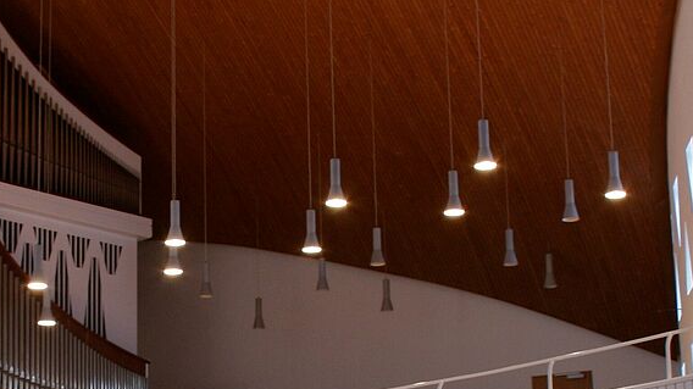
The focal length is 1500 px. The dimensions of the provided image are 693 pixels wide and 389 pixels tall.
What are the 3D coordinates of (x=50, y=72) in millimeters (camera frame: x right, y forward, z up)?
(-3972, 19998, 1639)

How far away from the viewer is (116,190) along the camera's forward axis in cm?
2012

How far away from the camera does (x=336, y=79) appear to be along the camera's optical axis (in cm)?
1856

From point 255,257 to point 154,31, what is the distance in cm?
513

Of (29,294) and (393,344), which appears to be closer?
(29,294)

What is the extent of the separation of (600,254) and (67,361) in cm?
703

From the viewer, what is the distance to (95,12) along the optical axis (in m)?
19.0

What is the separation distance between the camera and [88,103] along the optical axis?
20651 mm

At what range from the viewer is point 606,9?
1627 cm

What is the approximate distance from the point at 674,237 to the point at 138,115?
738cm

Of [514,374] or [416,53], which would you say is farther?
[514,374]

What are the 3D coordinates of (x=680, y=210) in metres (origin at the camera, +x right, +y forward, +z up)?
(3.77, 17.14, -0.18)

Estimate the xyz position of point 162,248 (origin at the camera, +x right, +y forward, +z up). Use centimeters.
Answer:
(-282, 2292, -82)

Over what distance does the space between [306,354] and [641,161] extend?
642 centimetres

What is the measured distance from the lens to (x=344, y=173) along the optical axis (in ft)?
66.1

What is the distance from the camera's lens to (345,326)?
73.1 feet

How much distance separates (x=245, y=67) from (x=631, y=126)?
484 cm

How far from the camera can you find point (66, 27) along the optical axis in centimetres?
1947

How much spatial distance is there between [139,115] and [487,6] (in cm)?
596

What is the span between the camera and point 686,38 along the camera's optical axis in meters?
16.1

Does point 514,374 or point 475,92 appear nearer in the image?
point 475,92
